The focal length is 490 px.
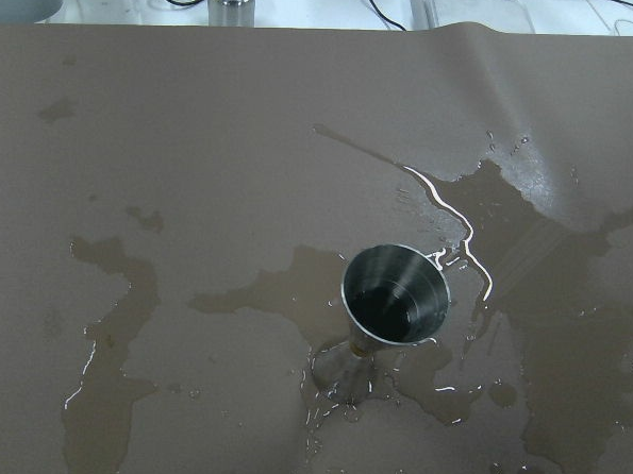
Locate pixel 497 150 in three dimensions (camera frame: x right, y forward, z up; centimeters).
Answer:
(15.7, 43.2, 7.5)

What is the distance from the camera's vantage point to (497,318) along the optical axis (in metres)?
0.341

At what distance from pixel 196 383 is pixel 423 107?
306mm

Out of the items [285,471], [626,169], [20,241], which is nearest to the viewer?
[285,471]

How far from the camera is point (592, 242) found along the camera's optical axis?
391 millimetres

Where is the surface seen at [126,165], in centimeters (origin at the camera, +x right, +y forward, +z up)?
(-14.0, 36.5, 5.3)

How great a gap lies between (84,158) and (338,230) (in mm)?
194

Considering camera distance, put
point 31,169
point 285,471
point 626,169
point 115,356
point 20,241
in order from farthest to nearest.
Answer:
point 626,169
point 31,169
point 20,241
point 115,356
point 285,471

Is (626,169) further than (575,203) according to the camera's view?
Yes

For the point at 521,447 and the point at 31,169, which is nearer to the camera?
the point at 521,447

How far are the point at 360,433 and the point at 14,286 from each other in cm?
22.8

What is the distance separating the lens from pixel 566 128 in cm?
46.1

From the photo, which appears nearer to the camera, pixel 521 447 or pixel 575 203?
pixel 521 447

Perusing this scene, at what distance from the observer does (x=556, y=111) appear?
0.473m

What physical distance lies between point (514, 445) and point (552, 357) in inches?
2.73

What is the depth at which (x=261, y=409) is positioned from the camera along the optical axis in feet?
0.936

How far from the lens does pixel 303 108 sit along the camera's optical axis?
1.395 ft

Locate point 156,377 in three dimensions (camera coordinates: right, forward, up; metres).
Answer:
(-0.093, 0.286, -0.082)

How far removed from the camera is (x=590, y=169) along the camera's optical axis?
436 millimetres

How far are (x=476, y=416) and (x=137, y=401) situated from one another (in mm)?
201

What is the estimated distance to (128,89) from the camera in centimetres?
40.6

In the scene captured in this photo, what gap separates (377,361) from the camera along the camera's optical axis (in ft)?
1.023

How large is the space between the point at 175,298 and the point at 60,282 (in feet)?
0.235
